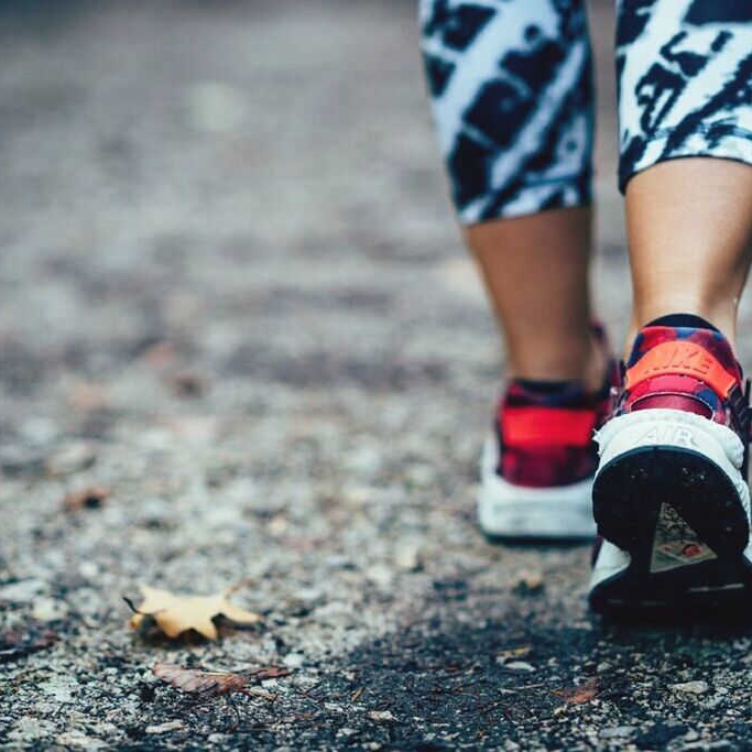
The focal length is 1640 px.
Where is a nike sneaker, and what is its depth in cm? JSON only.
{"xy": [677, 481], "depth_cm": 81.4}
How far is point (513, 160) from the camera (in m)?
1.022
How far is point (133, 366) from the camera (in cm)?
145.3
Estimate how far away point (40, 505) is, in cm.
116.0
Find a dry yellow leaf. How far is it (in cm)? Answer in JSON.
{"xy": [188, 612], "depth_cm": 96.7}
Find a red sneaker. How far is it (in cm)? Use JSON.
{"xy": [542, 460], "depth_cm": 107.1}
